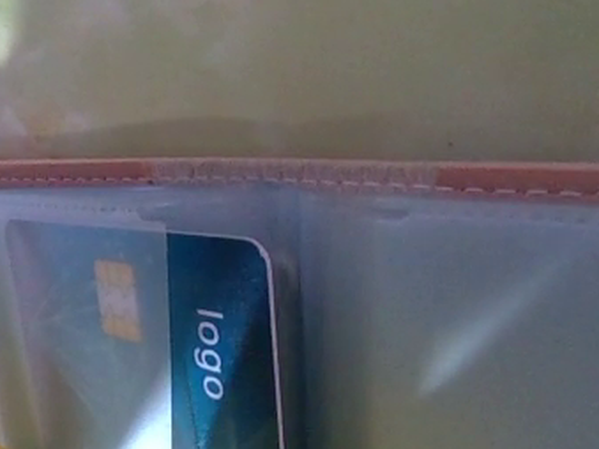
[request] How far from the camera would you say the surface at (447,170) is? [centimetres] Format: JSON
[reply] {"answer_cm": 8.2}
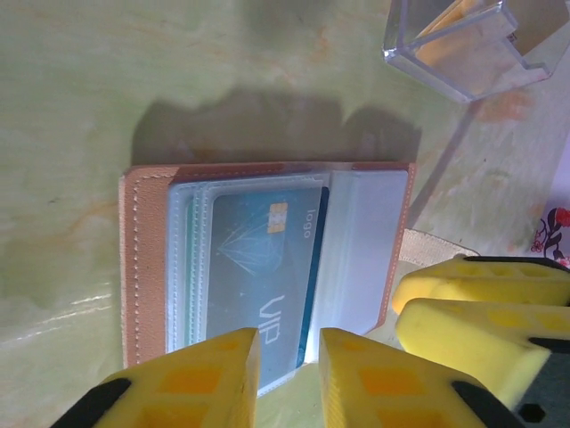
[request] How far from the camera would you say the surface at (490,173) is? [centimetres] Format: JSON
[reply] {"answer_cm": 31.5}
